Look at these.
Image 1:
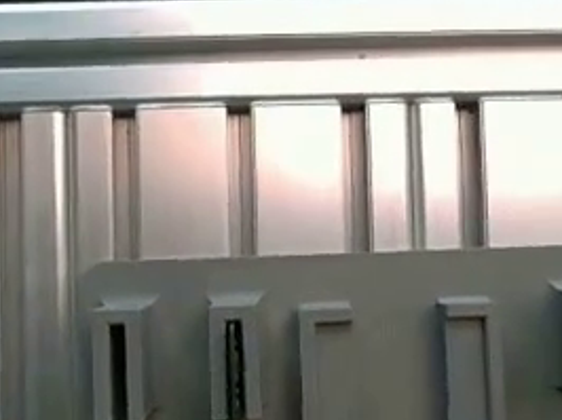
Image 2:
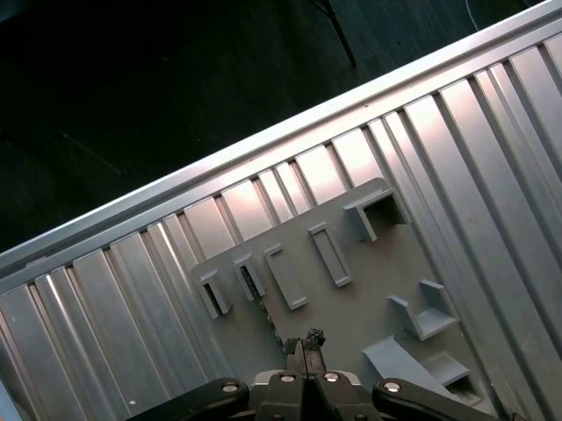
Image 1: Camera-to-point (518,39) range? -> 296 mm
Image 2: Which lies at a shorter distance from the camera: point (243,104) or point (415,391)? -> Point (415,391)
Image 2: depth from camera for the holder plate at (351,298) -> 329 mm
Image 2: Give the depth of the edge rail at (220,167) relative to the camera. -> 339 mm
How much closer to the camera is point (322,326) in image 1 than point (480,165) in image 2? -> 72 mm
